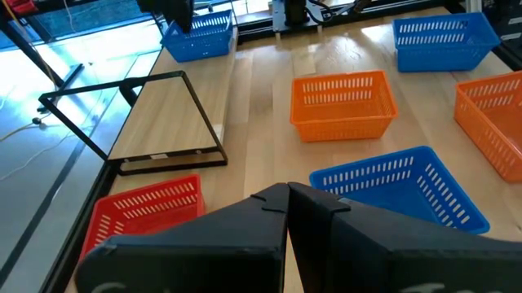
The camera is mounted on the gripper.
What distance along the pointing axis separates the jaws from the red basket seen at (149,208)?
26.1 cm
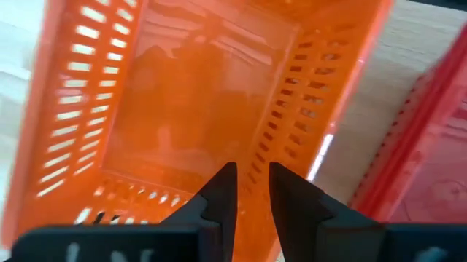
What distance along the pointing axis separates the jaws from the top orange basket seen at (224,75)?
7.7 cm
